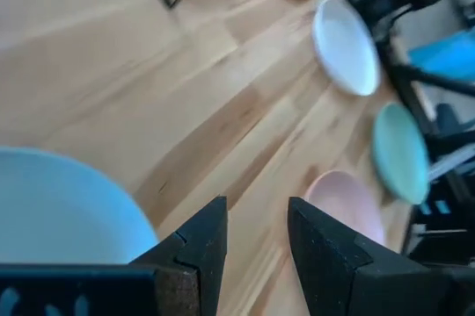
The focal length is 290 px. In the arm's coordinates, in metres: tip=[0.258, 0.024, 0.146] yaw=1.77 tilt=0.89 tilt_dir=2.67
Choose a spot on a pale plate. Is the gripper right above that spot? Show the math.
Pale plate: at (36, 206)
Spot straight below the gripper: (137, 229)
Error right in the picture ≈ -0.067 m
Error up in the picture ≈ 0.013 m
Picture right, in the arm's axes = (cos(yaw), sin(yaw)) = (cos(1.77), sin(1.77)) = (-0.198, 0.980)
Picture up, in the arm's axes = (-sin(yaw), cos(yaw)) = (-0.980, -0.198)
Move = error right * picture right + error up * picture up = -0.067 * (-0.198, 0.980) + 0.013 * (-0.980, -0.198) = (0.001, -0.068) m
New position = tip + move = (0.258, 0.024) + (0.001, -0.068) = (0.259, -0.044) m
Length of the move = sqrt(0.001^2 + (-0.068)^2) = 0.068 m
Lined up (within 0.02 m)? 0.068 >= 0.02, so no
